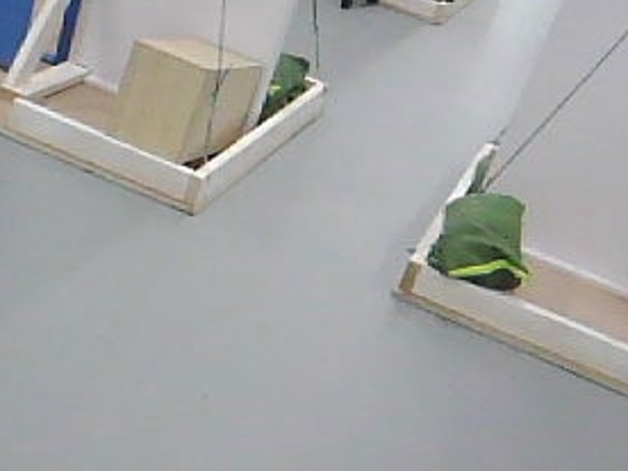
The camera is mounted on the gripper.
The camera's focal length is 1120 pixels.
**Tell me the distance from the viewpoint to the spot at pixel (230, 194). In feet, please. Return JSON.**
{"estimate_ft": 9.2}

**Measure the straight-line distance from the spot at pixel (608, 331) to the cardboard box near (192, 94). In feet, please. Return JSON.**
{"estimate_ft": 3.7}

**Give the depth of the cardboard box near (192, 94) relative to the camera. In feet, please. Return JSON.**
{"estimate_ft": 8.6}

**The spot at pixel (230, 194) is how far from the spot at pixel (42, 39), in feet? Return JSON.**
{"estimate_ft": 2.2}

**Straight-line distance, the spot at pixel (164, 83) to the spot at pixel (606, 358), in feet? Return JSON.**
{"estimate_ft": 3.8}

